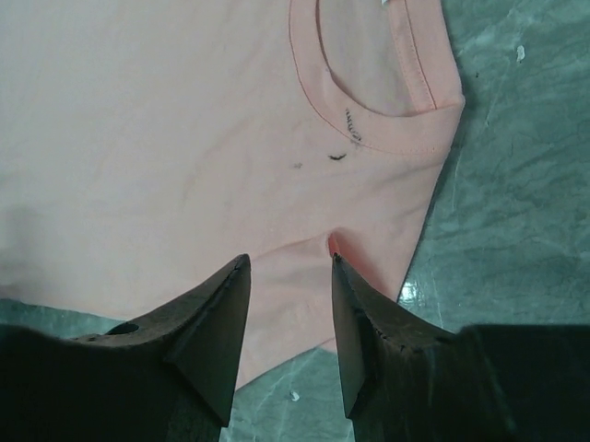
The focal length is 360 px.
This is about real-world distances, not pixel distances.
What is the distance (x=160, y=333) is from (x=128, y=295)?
330 mm

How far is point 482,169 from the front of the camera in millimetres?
196

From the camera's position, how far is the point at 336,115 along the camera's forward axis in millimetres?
234

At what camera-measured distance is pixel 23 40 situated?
1.367 ft

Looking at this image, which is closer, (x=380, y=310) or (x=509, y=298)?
(x=380, y=310)

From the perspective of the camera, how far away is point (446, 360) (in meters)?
0.04

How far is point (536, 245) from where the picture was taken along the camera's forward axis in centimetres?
18.7

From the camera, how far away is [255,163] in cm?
26.9

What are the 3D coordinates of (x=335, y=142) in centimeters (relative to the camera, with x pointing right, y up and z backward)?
(2.1, 5.0, -23.7)

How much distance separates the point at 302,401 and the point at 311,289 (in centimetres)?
8.8

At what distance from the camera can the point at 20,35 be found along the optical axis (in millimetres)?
418

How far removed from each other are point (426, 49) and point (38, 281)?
505 mm

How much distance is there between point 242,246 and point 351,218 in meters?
0.09

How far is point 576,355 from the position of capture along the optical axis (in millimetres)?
32

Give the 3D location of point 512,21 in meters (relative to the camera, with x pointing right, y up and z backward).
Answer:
(0.107, 0.101, -0.183)

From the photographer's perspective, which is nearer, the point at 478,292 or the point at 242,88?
the point at 478,292

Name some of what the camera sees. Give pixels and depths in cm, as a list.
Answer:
- collar (369, 129): 22.4 cm

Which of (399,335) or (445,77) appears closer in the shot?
(399,335)
